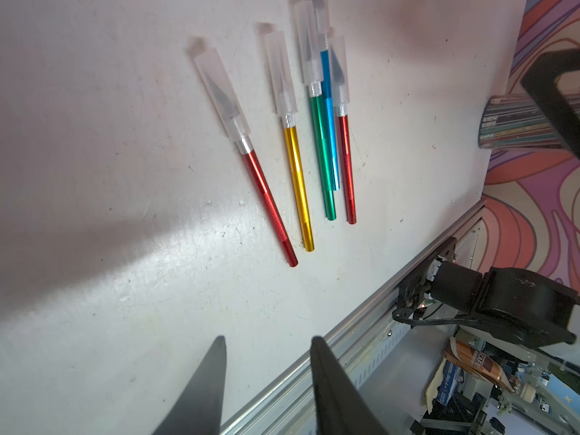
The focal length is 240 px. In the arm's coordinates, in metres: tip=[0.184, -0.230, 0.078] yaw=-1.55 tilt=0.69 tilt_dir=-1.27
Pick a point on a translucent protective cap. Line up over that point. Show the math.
Translucent protective cap: at (220, 95)
Going straight down, the gripper lands at: (198, 278)
Offset right in the picture ≈ 0.017 m
Offset up in the picture ≈ 0.094 m
Picture right, in the arm's axes = (cos(yaw), sin(yaw)) = (cos(-1.55), sin(-1.55)) = (0.021, -1.000)
Picture up, in the arm's axes = (-sin(yaw), cos(yaw)) = (1.000, 0.021)
Move = offset right · picture right + offset up · picture up = 0.017 · (0.021, -1.000) + 0.094 · (1.000, 0.021) = (0.094, -0.015) m
New position = tip + move = (0.184, -0.230) + (0.094, -0.015) = (0.278, -0.245) m
Length of the move = √(0.094² + (-0.015)²) = 0.095 m
Lined up to begin with (within 0.02 m)? 0.095 ≥ 0.02, so no
